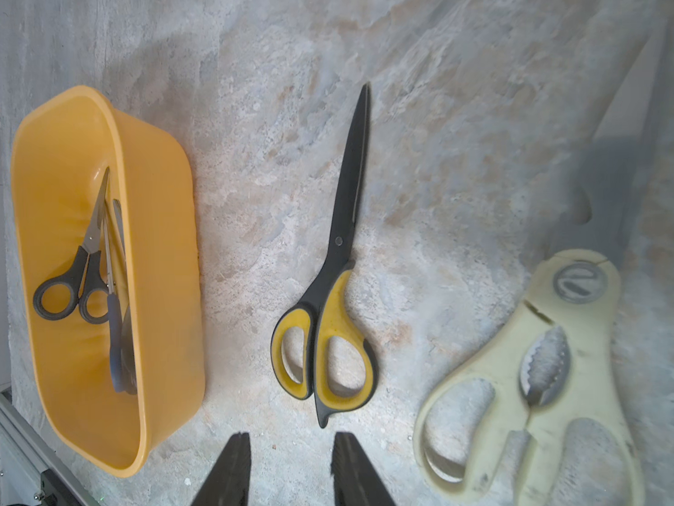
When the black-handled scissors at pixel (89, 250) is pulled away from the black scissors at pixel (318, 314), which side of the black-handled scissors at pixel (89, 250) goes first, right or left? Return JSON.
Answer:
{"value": "left"}
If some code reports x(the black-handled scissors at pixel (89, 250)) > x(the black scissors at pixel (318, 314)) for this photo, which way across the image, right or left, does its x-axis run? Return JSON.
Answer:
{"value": "left"}
